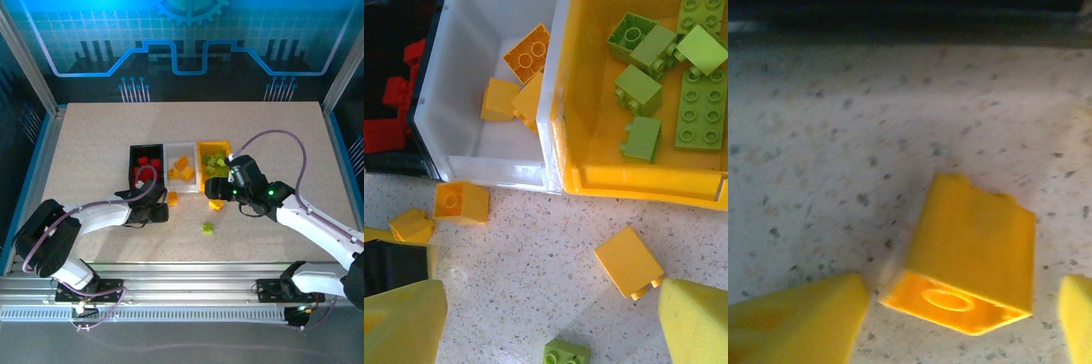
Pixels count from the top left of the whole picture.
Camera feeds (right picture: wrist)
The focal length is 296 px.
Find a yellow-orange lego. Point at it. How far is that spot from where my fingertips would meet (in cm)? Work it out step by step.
Where the fingertips would meet: at (957, 290), depth ≈ 9.3 cm
Yellow-orange lego: at (965, 254), depth ≈ 7.4 cm
Forward = object depth − fingertip depth = 7.4 − 9.3 = -1.9 cm
Right of the fingertips ≈ 0.2 cm
Down from the fingertips ≈ -1.6 cm
Straight-line distance = √(forward² + right² + down²) = √((-1.9)² + 0.2² + (-1.6)²) = 2.5 cm
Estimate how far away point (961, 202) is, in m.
0.080
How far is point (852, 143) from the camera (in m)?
0.088
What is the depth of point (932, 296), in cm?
8.3
